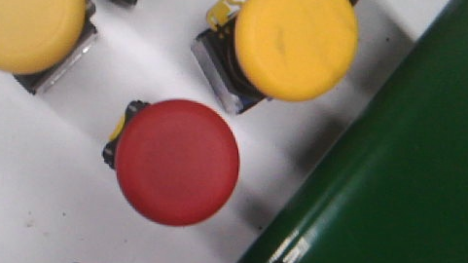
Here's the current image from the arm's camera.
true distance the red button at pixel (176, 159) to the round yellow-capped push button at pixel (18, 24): 58 millimeters
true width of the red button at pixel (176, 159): 38 millimeters
